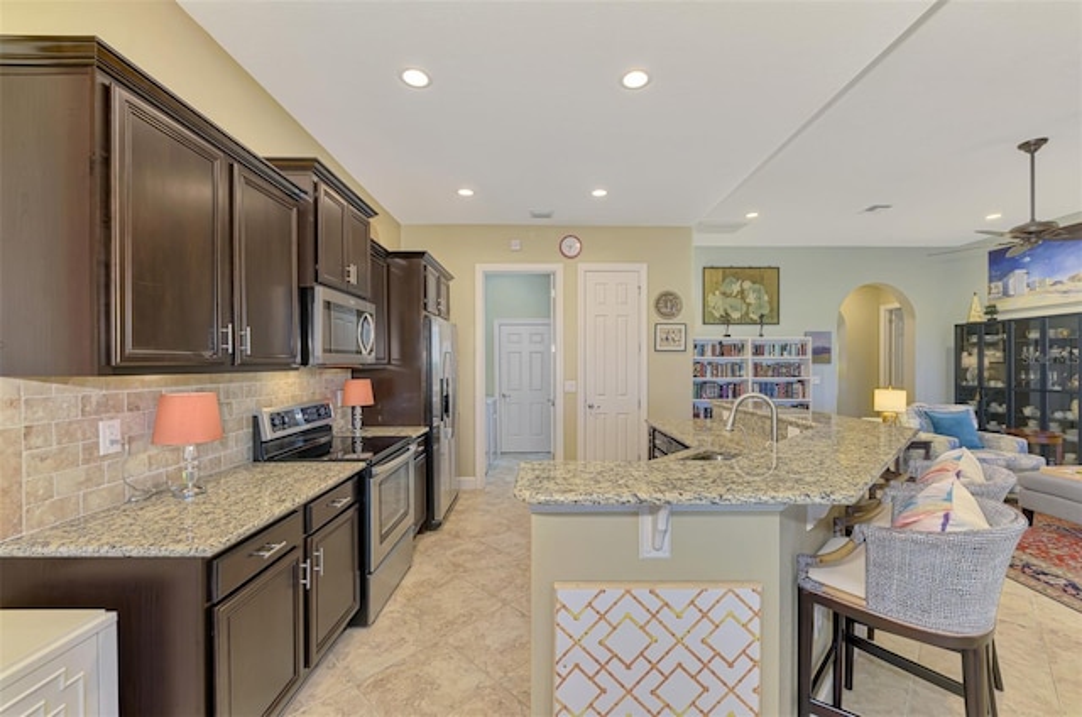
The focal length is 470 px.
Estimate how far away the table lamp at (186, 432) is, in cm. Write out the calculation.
Endpoints: (187, 391), (187, 499)
Physical span ≈ 38.2 cm
Span in the image = 499 − 391 = 108 px
Distance from the camera = focal length × physical span ÷ span in the image = 470 × 38.2 ÷ 108 = 166.2 cm
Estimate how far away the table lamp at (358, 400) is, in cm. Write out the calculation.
Endpoints: (358, 378), (358, 436)
Physical span ≈ 38.7 cm
Span in the image = 436 − 378 = 58 px
Distance from the camera = focal length × physical span ÷ span in the image = 470 × 38.7 ÷ 58 = 313.6 cm
